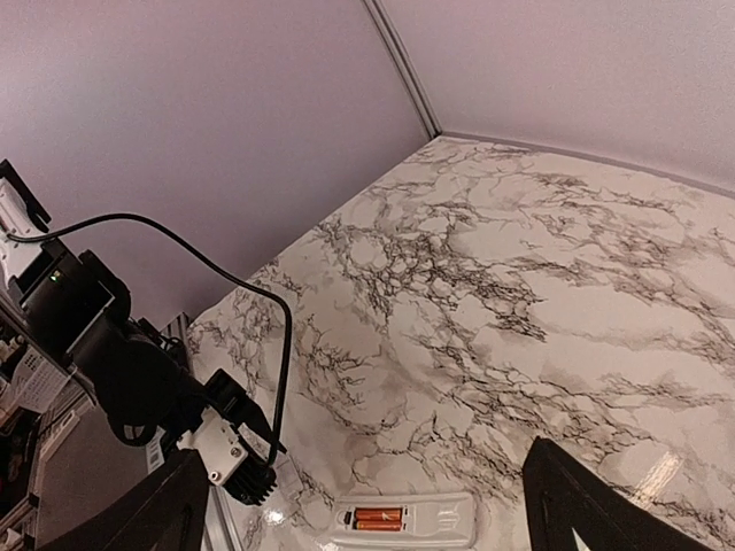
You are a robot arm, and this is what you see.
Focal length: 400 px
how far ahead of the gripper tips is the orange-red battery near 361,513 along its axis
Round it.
0.12 m ahead.
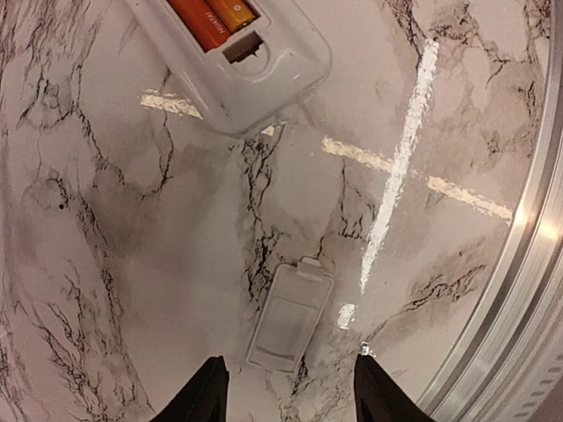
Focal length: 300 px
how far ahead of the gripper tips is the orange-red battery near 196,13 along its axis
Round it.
0.04 m ahead.
